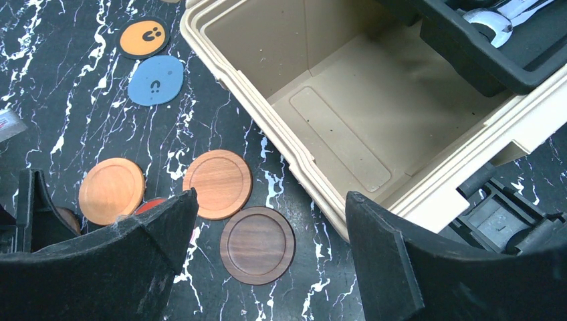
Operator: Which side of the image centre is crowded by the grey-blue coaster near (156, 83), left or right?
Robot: left
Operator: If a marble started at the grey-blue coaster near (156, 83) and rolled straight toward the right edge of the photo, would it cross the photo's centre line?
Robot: yes
